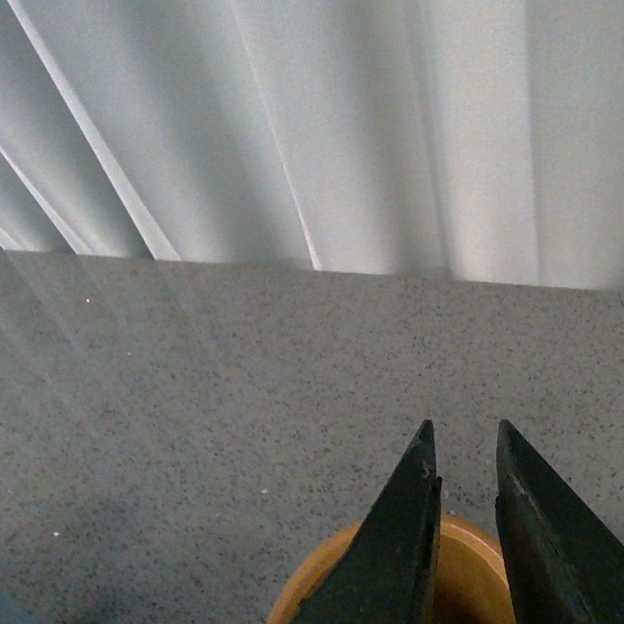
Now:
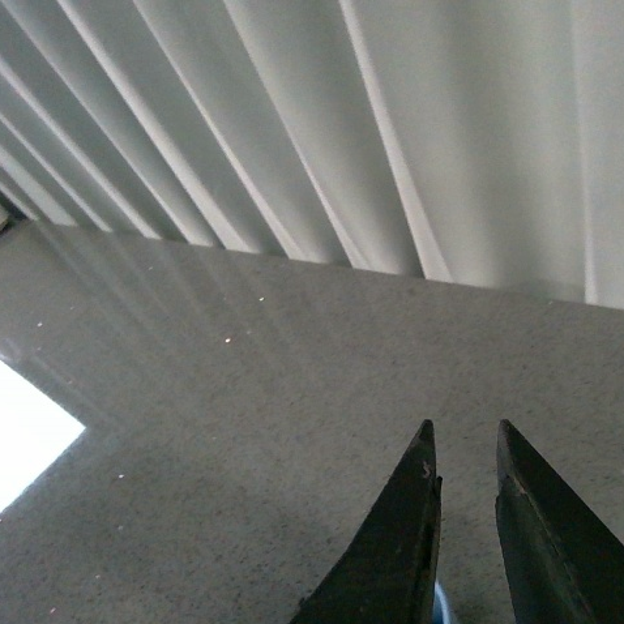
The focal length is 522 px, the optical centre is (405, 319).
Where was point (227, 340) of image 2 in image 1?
out of view
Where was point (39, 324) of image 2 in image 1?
out of view
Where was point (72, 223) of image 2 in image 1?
out of view
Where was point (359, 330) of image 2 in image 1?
[62, 315]
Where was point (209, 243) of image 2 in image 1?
out of view
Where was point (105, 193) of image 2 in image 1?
out of view
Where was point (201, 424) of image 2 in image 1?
out of view
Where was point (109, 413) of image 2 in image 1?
out of view
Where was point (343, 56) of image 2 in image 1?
out of view
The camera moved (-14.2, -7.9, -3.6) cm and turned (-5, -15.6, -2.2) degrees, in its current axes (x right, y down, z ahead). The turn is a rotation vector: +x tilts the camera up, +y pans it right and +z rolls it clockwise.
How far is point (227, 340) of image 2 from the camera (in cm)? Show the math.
Match in image 1: out of view, so can't triangulate
Estimated depth ≈ 72.3 cm
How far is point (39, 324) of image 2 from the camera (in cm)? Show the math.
Match in image 1: out of view, so can't triangulate
Estimated depth ≈ 95.6 cm
